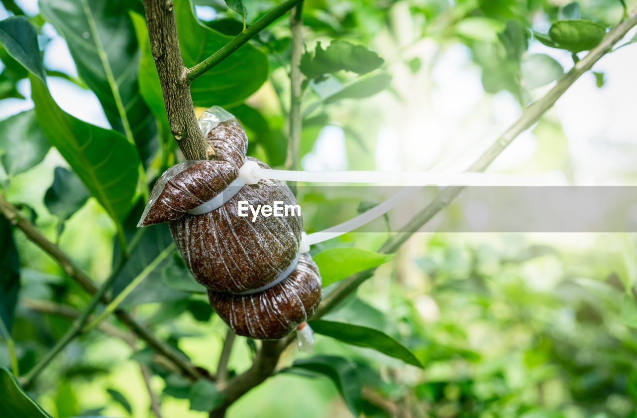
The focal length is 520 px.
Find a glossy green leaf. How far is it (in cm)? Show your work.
Position in the image: (87, 149)
Edges: (18, 59), (129, 206)
Size in the image = sqrt((129 - 18)**2 + (206 - 59)**2) = 184 px
Physical size ~ 9.7 cm
Distance from the camera = focal length * physical size / size in the image = 520 * 9.7 / 184 = 27.4 cm
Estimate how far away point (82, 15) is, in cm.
31.5
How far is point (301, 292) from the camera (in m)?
0.215
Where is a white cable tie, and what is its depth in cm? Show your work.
Position in the image: (406, 177)
Edges: (256, 172), (552, 182)
Size in the image = sqrt((552 - 256)**2 + (182 - 172)**2) = 296 px
Physical size ~ 13.1 cm
Distance from the camera = focal length * physical size / size in the image = 520 * 13.1 / 296 = 23.0 cm
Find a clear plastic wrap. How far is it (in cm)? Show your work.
Position in the image: (236, 236)
Edges: (200, 118), (288, 332)
Size in the image = sqrt((288 - 200)**2 + (332 - 118)**2) = 231 px
Physical size ~ 9.1 cm
Distance from the camera = focal length * physical size / size in the image = 520 * 9.1 / 231 = 20.5 cm
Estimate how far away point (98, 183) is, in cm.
29.1
